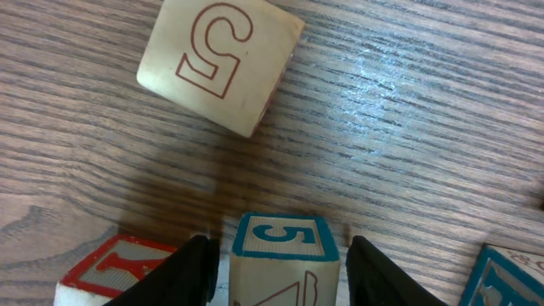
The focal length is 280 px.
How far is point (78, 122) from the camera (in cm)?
9.7
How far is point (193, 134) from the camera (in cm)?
9.7
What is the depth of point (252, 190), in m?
0.100
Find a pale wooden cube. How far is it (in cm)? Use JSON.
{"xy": [222, 45], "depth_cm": 6.2}
